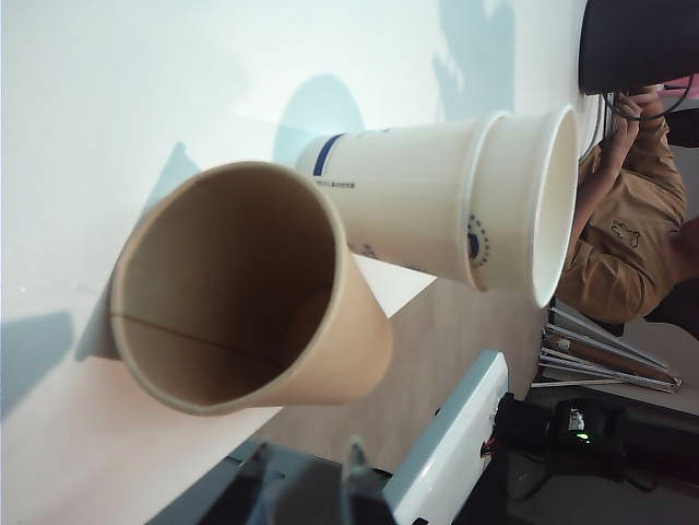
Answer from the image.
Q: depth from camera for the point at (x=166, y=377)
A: approx. 14.6 centimeters
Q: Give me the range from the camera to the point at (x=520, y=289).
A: approx. 18.0 centimeters
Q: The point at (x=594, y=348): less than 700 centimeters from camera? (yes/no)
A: yes
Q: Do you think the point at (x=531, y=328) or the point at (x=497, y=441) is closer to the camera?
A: the point at (x=497, y=441)
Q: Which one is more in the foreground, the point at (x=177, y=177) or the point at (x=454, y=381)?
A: the point at (x=177, y=177)
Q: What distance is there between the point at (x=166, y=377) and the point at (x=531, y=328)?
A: approx. 487.5 centimeters
